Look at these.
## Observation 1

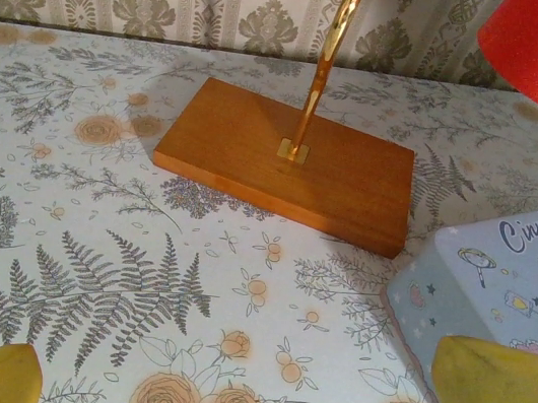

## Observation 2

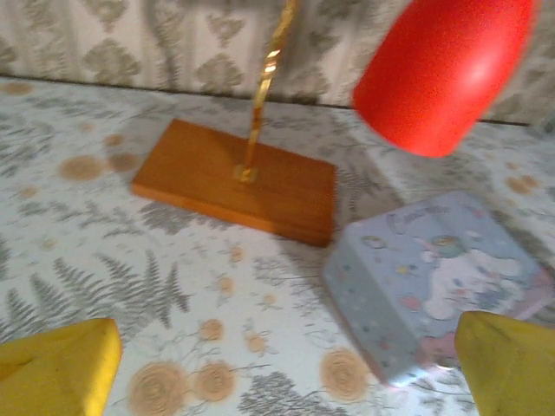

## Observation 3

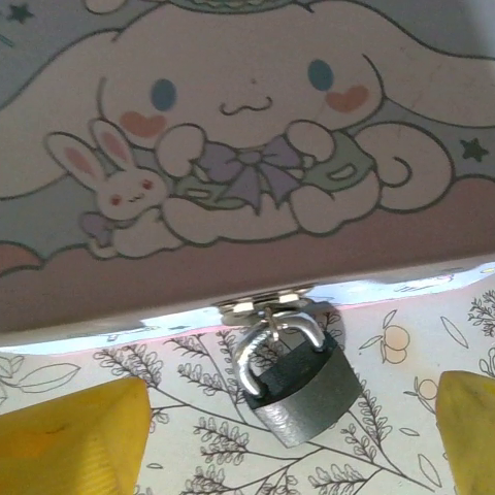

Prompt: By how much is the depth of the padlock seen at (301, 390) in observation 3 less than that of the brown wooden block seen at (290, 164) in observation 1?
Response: 8.8 inches.

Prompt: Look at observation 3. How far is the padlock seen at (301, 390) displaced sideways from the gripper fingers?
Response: 0.1 inches to the right.

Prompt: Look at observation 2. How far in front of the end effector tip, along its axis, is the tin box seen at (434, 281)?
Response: Around 5.9 inches.

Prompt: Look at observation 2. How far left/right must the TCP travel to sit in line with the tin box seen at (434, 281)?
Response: 4.8 inches to the right.

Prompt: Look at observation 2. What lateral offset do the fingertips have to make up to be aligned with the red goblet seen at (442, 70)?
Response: 3.4 inches to the right.

